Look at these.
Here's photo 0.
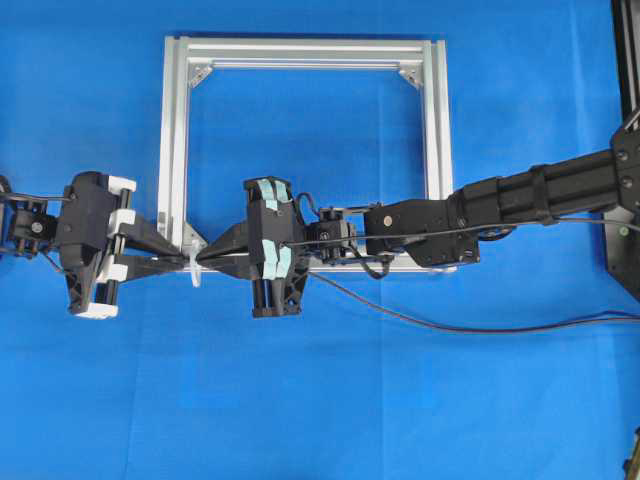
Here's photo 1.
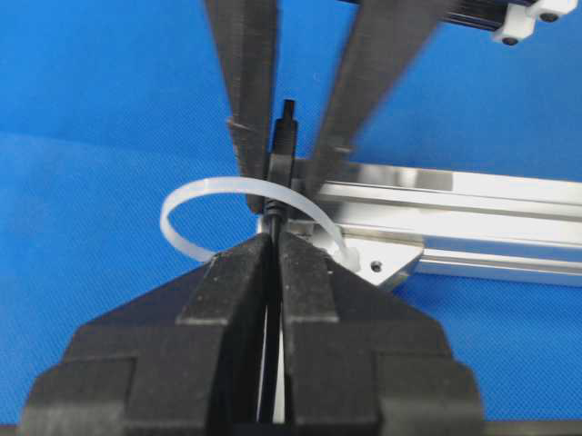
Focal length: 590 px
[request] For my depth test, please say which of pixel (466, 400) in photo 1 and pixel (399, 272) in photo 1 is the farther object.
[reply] Pixel (399, 272) in photo 1.
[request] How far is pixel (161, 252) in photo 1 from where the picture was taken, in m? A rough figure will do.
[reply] About 0.22 metres.
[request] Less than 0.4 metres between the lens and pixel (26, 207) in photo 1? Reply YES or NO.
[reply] YES.
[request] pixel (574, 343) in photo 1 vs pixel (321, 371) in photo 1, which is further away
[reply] Pixel (574, 343) in photo 1.
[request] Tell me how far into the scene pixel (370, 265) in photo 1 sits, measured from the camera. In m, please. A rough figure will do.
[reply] About 0.20 metres.
